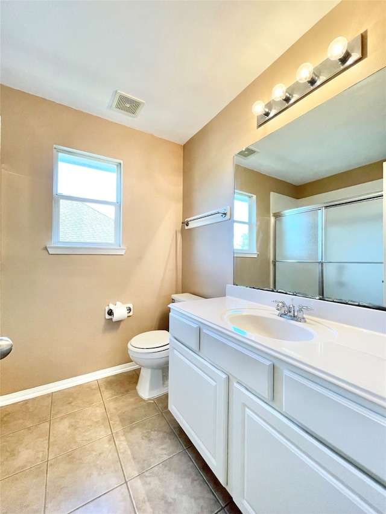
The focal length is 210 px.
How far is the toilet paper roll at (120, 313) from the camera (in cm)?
196.1
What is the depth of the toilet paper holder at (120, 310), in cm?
199.3
